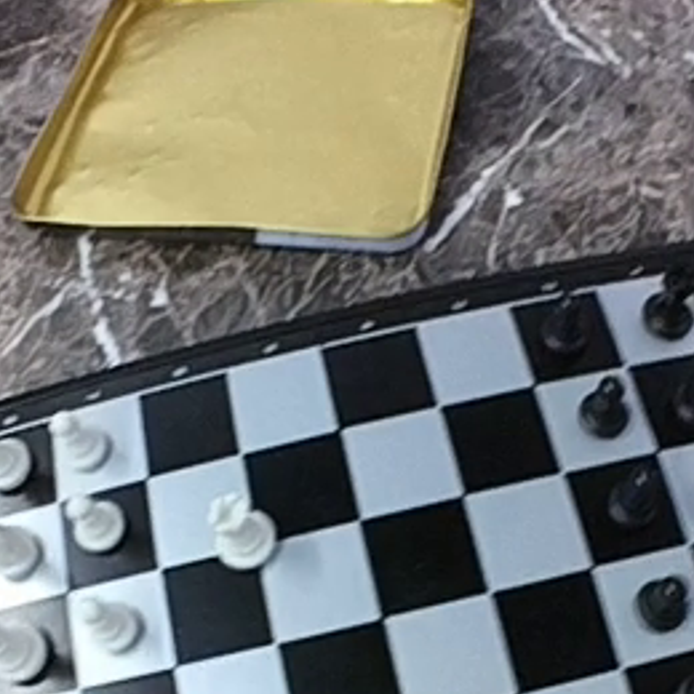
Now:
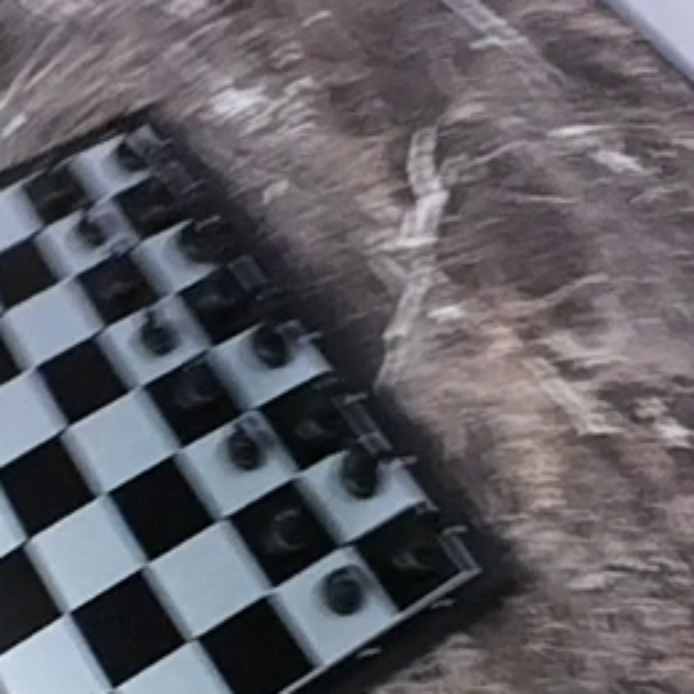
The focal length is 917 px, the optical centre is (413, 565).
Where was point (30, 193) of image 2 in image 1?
[523, 326]
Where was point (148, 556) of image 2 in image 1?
out of view
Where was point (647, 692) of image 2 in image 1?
out of view
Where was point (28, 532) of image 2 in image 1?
out of view
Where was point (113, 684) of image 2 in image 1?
out of view
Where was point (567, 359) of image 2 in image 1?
out of view
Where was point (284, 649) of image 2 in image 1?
out of view
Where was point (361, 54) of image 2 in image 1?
out of view
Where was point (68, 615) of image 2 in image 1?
out of view
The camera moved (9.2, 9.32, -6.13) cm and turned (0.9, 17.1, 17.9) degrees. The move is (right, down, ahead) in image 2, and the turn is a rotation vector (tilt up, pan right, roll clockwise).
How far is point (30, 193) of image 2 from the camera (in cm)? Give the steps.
In image 1: (523, 326)
Lens distortion: too large to triangulate
Depth by eye ≈ 35.4 cm
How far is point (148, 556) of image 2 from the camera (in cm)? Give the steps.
In image 1: out of view, so can't triangulate
Depth by eye ≈ 31.0 cm
